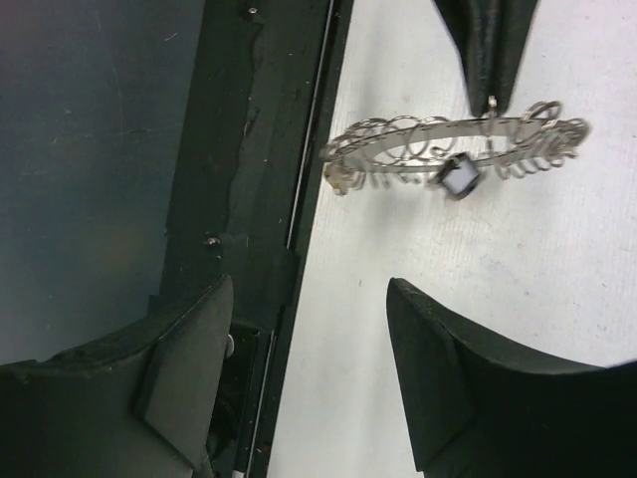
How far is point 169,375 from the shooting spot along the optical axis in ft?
0.29

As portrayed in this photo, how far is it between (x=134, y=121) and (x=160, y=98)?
1.57 inches

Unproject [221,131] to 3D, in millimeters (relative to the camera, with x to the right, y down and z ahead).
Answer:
(-100, -111, 411)

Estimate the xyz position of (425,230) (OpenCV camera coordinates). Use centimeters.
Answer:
(10.3, -0.7, 37.1)

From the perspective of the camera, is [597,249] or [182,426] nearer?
[182,426]

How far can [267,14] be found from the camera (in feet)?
1.32

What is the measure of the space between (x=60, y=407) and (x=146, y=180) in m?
0.41

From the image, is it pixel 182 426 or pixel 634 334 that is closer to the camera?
pixel 182 426

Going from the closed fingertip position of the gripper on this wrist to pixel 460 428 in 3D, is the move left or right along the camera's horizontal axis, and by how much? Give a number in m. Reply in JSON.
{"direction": "right", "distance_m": 0.032}

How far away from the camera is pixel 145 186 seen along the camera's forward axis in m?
0.43

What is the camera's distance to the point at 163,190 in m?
0.42

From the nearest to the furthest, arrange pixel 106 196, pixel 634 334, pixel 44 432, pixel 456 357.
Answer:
1. pixel 44 432
2. pixel 456 357
3. pixel 634 334
4. pixel 106 196

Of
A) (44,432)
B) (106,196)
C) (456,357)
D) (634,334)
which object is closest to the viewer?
(44,432)

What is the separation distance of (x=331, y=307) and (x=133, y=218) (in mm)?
237

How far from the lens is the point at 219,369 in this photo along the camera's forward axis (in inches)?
5.35

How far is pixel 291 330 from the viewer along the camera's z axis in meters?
0.40

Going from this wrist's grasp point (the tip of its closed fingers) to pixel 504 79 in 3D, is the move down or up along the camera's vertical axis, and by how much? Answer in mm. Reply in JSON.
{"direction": "up", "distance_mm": 79}

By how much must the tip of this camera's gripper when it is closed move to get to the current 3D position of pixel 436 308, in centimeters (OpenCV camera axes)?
(3.6, 0.1, -4.1)

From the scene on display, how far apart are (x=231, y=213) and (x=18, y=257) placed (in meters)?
0.27

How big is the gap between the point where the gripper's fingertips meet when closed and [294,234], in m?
0.25

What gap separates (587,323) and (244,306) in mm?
320

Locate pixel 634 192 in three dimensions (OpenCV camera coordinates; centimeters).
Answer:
(27.8, -3.9, 33.9)

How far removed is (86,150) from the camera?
0.44 meters

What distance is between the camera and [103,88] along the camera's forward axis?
439mm

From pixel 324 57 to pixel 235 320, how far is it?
283 mm

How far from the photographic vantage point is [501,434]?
6.2 cm

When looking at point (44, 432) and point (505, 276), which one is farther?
point (505, 276)
